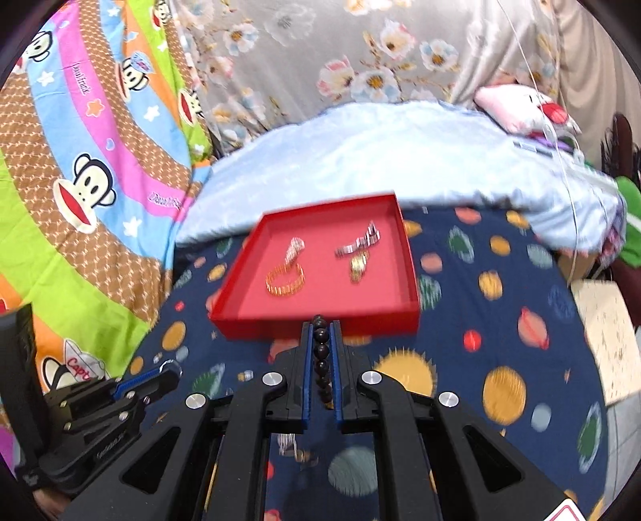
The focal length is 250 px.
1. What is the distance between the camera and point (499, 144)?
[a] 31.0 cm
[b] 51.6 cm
b
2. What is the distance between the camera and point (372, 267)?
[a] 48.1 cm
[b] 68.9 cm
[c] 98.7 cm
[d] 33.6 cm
d
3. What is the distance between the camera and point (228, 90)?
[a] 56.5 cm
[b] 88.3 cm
b
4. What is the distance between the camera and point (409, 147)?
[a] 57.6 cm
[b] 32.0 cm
a
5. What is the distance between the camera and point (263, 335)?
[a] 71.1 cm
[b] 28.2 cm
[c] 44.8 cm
b
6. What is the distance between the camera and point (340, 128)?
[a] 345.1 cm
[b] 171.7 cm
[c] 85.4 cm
c
